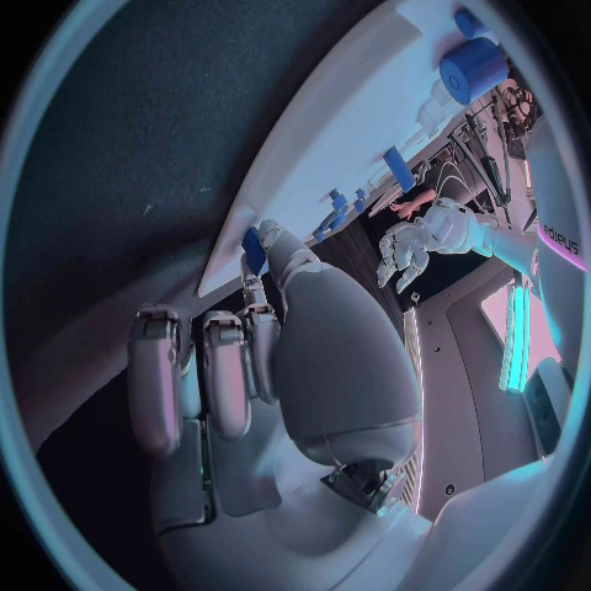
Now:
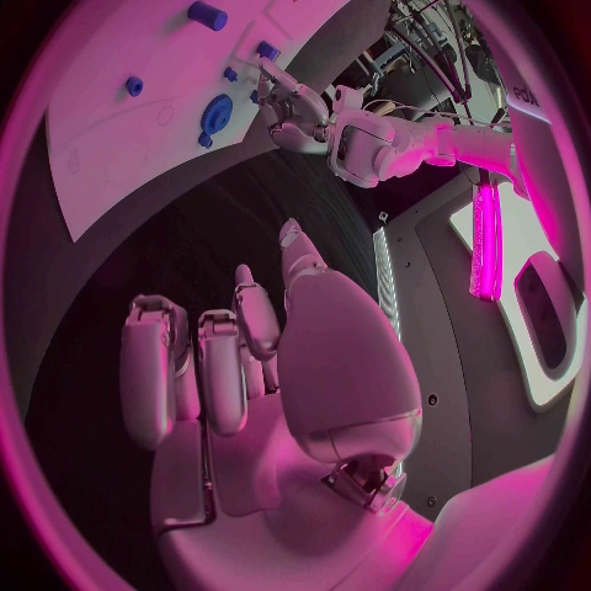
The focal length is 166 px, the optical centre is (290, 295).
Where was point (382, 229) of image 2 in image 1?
[413, 309]
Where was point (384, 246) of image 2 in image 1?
[415, 328]
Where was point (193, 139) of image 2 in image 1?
[311, 232]
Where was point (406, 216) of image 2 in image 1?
[438, 299]
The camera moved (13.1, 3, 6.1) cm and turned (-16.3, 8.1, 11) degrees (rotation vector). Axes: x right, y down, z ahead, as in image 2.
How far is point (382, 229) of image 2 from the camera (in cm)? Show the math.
Same point in image 1: (413, 309)
Lens distortion: too large to triangulate
Estimated depth ~ 255.6 cm
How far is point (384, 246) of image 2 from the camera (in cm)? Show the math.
Same point in image 1: (415, 328)
Lens distortion: too large to triangulate
Estimated depth ~ 229.2 cm
